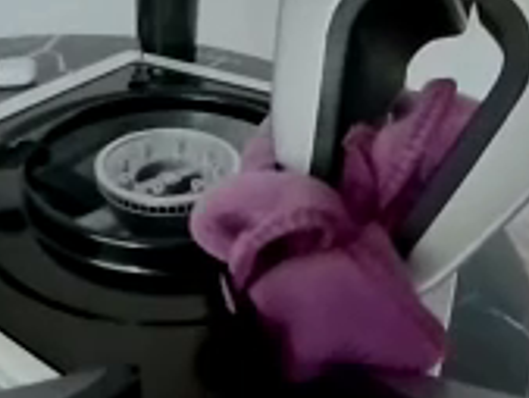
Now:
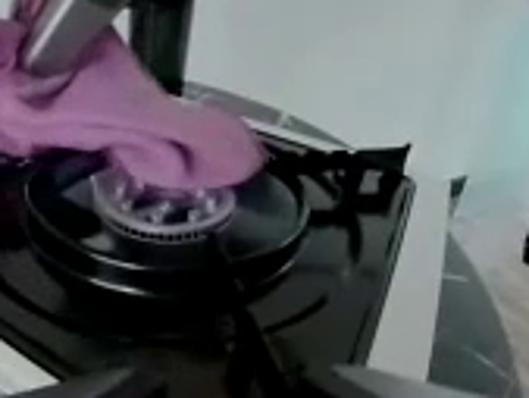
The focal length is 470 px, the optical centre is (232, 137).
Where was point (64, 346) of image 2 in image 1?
[62, 333]
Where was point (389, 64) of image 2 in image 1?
hidden
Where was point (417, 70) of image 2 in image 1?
hidden
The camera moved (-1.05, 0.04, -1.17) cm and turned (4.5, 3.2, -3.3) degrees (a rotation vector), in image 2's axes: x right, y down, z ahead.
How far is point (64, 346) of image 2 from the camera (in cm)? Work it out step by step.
In image 1: (62, 333)
Lens distortion: too large to triangulate
Depth by eye ≈ 13.5 cm
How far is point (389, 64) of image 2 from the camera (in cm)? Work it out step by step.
In image 1: hidden, so can't triangulate
Depth by eye ≈ 145.8 cm
